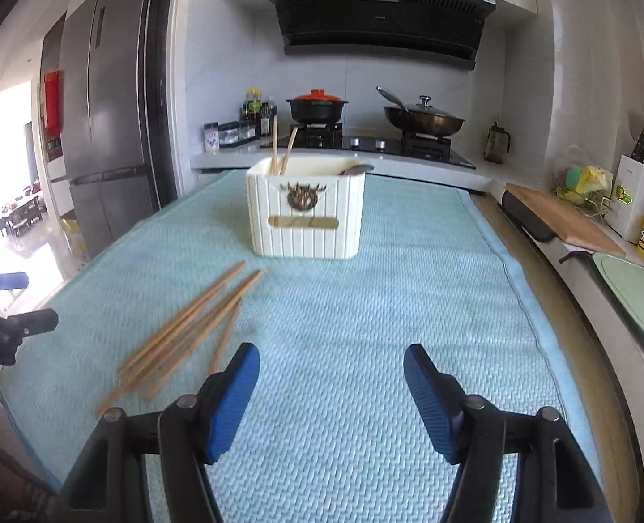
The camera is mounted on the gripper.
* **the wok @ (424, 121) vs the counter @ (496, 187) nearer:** the counter
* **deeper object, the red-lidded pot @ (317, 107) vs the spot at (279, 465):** the red-lidded pot @ (317, 107)
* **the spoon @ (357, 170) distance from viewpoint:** 370 millimetres
